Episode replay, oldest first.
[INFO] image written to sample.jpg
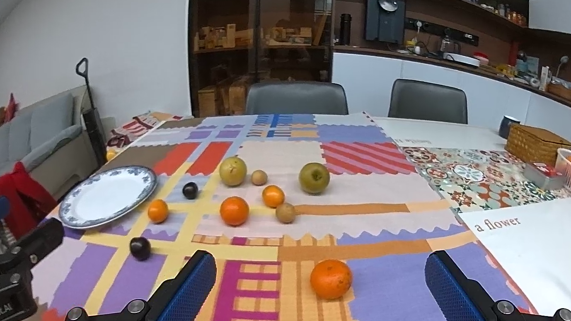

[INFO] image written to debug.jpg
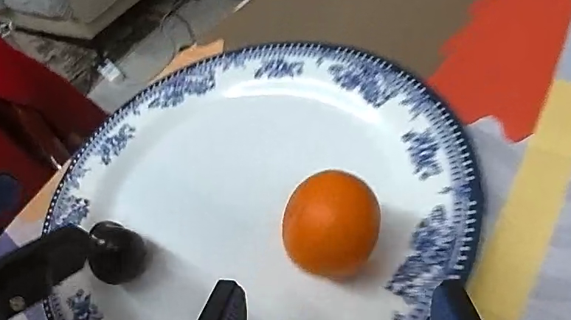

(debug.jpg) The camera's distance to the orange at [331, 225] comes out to 15.6 centimeters.
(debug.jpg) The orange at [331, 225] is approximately 3.6 centimeters in width.
